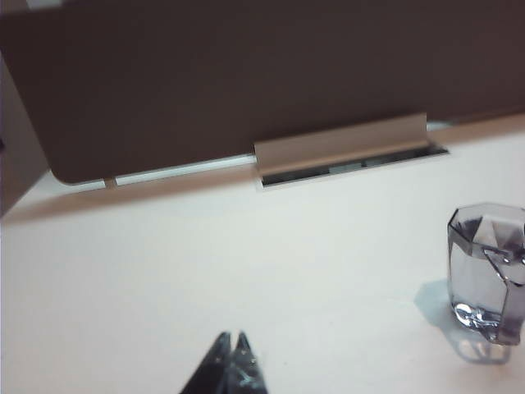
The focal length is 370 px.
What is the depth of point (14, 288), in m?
0.51
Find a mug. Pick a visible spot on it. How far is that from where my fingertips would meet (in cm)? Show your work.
Where the fingertips would meet: at (233, 347), depth ≈ 9.5 cm
Mug: at (488, 272), depth ≈ 30.6 cm
Forward = object depth - fingertip depth = 30.6 - 9.5 = 21.1 cm
Right of the fingertips ≈ 18.8 cm
Down from the fingertips ≈ 2.3 cm
Total distance = √(forward² + right² + down²) = √(21.1² + 18.8² + 2.3²) = 28.4 cm
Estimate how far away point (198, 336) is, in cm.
39.1
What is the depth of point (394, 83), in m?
0.76
